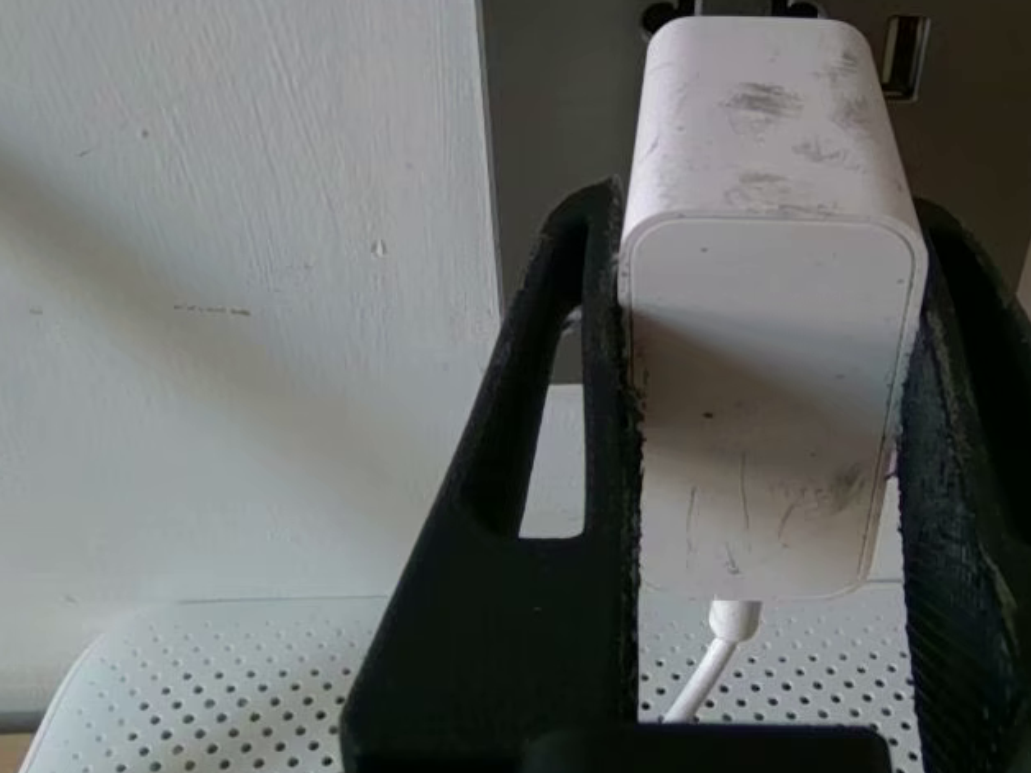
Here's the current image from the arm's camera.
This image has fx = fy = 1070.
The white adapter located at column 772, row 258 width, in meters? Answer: 0.029
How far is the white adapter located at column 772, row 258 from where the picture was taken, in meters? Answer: 0.101
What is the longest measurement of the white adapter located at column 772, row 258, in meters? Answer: 0.071
